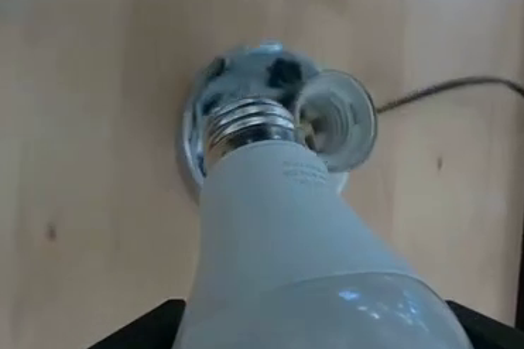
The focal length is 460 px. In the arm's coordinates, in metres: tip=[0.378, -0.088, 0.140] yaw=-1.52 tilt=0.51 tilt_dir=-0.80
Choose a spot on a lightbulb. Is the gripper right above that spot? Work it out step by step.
Lightbulb: at (324, 320)
Where the gripper would land: (178, 264)
Offset right in the image: about -0.018 m, after correcting for the viewing angle (in raw pixels, the point is right of the landing spot)
Offset up in the image: about 0.007 m, after correcting for the viewing angle (in raw pixels, the point is below the landing spot)
Image right, in the arm's axes = (cos(yaw), sin(yaw)) = (cos(-1.52), sin(-1.52)) = (0.051, -0.999)
Image up, in the arm's axes = (-sin(yaw), cos(yaw)) = (0.999, 0.051)
Move = offset right * image right + offset up * image up = -0.018 * (0.051, -0.999) + 0.007 * (0.999, 0.051) = (0.006, 0.018) m
Target = tip + move = (0.378, -0.088) + (0.006, 0.018) = (0.384, -0.070) m
Length of the move = sqrt(0.006^2 + 0.018^2) = 0.019 m
Lined up (within 0.02 m)? 0.019 < 0.02, so yes
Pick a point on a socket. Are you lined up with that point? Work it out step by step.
Socket: at (331, 115)
Where the gripper would land: (178, 264)
Offset right in the image: about 0.048 m
Offset up in the image: about 0.067 m
Image right, in the arm's axes = (cos(yaw), sin(yaw)) = (cos(-1.52), sin(-1.52)) = (0.051, -0.999)
Image up, in the arm's axes = (-sin(yaw), cos(yaw)) = (0.999, 0.051)
Move = offset right * image right + offset up * image up = 0.048 * (0.051, -0.999) + 0.067 * (0.999, 0.051) = (0.069, -0.045) m
Target = tip + move = (0.378, -0.088) + (0.069, -0.045) = (0.447, -0.133) m
Length of the move = sqrt(0.069^2 + (-0.045)^2) = 0.082 m
Lined up (within 0.02 m)? 0.082 >= 0.02, so no
